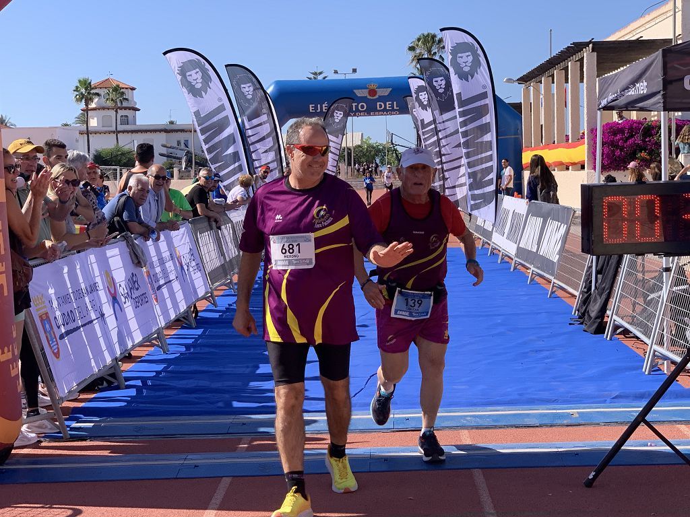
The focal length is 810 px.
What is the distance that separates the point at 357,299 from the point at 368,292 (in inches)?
336

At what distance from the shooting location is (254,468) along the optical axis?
487 cm

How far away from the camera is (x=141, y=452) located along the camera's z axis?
5.39 m

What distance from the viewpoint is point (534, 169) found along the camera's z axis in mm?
14266

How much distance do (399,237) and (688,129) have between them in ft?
20.9

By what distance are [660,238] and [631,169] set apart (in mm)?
6285

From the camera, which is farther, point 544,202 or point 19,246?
point 544,202

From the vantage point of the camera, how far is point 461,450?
508cm

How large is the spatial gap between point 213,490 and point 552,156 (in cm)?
3665

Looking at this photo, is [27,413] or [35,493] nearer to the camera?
[35,493]

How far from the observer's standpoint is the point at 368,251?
14.1 feet

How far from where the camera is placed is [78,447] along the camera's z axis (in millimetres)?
5535

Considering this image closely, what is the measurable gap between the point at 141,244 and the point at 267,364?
1.96 metres

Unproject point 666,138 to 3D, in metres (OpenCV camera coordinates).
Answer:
(3.25, -1.21, 8.16)

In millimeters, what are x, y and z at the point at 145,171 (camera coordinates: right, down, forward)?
(-2503, -1093, 10125)

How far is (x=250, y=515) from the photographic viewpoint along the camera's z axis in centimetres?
417

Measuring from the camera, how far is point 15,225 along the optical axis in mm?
5309

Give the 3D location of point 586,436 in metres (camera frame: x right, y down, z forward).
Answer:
(1.61, 1.19, 5.38)

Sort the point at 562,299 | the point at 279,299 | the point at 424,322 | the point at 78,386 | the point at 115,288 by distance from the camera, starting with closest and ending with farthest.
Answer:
the point at 279,299, the point at 424,322, the point at 78,386, the point at 115,288, the point at 562,299

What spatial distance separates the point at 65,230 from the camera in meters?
6.93

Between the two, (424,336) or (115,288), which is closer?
(424,336)

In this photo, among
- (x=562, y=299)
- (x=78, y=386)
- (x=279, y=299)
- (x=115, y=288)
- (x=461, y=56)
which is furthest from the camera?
(x=461, y=56)

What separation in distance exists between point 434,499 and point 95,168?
698 centimetres
